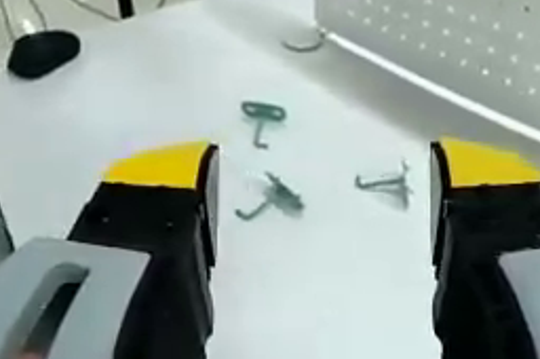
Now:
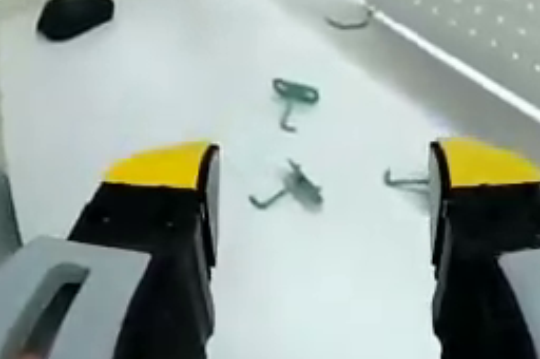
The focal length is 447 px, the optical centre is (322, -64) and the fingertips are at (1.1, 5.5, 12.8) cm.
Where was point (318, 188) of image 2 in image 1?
[298, 196]
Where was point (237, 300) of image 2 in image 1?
[228, 306]
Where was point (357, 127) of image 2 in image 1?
[325, 140]
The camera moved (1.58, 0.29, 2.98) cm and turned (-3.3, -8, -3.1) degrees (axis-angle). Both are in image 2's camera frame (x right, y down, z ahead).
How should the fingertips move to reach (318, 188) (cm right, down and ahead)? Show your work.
Same point in image 1: (298, 196)
Lens distortion: too large to triangulate
Estimated depth ≈ 27.0 cm
Right of the camera ≈ -0.3 cm
Down from the camera ≈ 17.1 cm
Offset = (right, down, depth) - fingertips = (-0.3, 17.1, 27.0) - (1.1, 5.5, 12.8) = (-1.4, 11.6, 14.2) cm
Between the fingers? no
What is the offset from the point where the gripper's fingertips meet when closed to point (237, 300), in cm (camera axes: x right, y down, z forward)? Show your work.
Same point in image 1: (228, 306)
Lens distortion: too large to triangulate
Estimated depth ≈ 19.3 cm
Right of the camera ≈ -5.0 cm
Down from the camera ≈ 21.3 cm
Offset = (right, down, depth) - fingertips = (-5.0, 21.3, 19.3) - (1.1, 5.5, 12.8) = (-6.1, 15.8, 6.5) cm
Between the fingers? no
